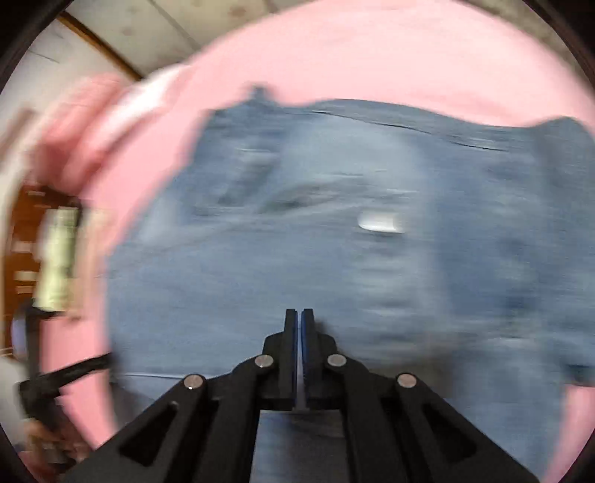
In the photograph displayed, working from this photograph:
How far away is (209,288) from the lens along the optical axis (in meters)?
0.20

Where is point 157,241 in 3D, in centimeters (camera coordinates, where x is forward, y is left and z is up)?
(26.6, 18.8, 1.9)

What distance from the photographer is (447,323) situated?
0.371ft

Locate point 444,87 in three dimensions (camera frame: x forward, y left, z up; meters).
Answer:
(0.161, -0.165, 0.189)

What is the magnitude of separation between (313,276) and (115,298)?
1.123 feet

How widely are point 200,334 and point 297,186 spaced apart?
0.16 m

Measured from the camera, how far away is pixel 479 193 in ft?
0.41

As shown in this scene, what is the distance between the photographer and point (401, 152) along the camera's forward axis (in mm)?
161

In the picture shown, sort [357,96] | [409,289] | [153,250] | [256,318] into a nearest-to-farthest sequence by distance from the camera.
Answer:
[409,289]
[256,318]
[357,96]
[153,250]

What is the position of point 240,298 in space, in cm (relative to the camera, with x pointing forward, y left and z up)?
(17.9, 4.5, -3.4)

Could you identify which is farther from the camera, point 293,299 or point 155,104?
point 155,104

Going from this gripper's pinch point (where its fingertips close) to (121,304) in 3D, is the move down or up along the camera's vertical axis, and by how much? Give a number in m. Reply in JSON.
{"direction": "down", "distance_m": 0.038}

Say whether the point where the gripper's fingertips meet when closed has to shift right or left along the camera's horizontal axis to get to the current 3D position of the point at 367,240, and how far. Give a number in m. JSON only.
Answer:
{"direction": "right", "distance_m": 0.048}

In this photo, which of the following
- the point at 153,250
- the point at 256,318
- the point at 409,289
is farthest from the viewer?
the point at 153,250

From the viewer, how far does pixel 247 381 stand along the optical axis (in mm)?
68

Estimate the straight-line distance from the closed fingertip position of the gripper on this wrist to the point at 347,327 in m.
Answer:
0.03

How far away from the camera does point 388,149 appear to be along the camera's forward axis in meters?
0.17

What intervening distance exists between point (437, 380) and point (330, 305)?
0.09m

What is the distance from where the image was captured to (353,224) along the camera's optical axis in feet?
0.53

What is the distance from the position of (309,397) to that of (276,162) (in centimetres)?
20.4

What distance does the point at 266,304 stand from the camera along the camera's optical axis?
167 mm

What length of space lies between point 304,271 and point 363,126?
0.486 feet

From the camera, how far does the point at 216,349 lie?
17.2 cm

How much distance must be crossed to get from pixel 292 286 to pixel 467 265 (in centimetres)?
12.3

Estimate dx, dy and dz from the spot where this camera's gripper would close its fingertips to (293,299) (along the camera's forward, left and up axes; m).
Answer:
(0.031, 0.003, 0.006)

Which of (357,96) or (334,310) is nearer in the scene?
(334,310)

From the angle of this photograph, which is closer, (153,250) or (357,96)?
(357,96)
